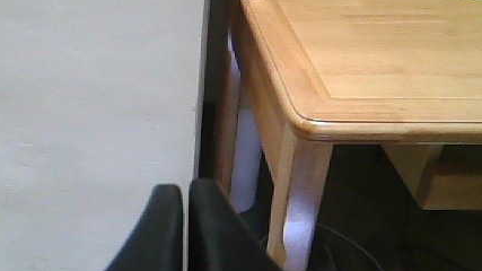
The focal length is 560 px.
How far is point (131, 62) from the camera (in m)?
0.785
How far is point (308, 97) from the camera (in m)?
0.544
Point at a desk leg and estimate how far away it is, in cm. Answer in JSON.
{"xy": [304, 160], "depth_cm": 55.3}
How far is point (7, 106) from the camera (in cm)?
80.6
